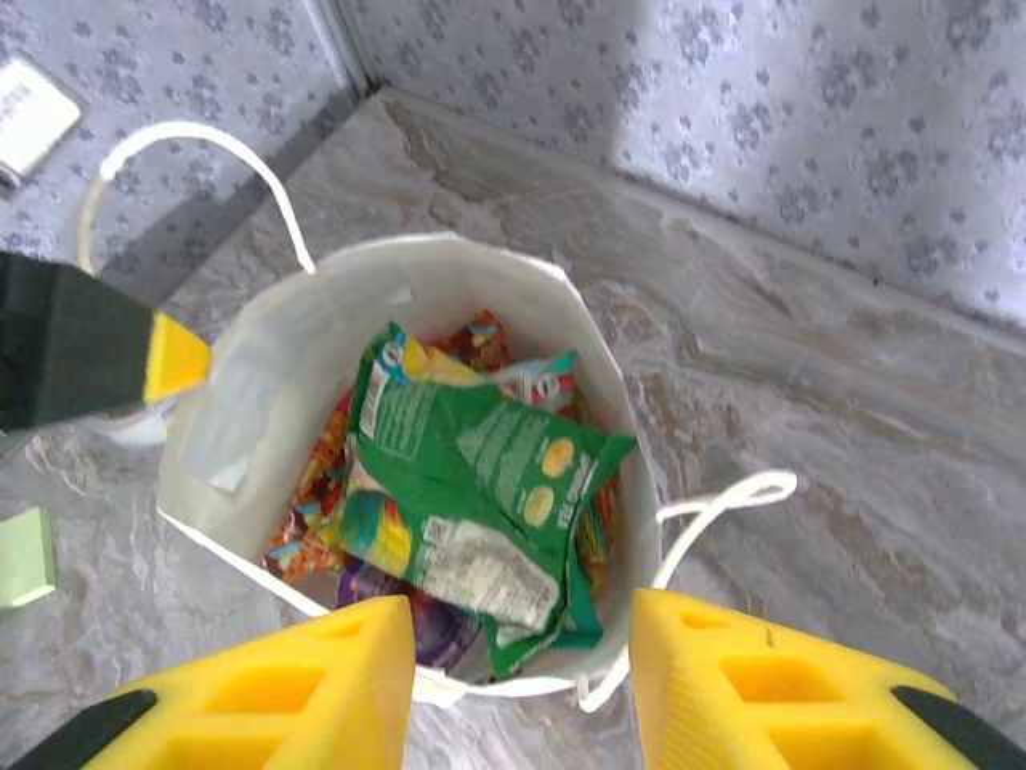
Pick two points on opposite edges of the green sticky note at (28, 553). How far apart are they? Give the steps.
Real size ≈ 8.0 cm
Edge pixels: (28, 510), (28, 602)
Apparent size = 602 - 510 = 92 px
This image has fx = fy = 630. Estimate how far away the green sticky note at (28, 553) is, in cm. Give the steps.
Distance = focal length × real size / apparent size = 630 × 8.0 / 92 = 54.8 cm
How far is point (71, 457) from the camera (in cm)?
58.3
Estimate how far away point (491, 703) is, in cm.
44.5
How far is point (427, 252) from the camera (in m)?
0.313
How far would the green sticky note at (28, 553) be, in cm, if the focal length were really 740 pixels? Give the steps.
Distance = focal length × real size / apparent size = 740 × 8.0 / 92 = 64.3 cm
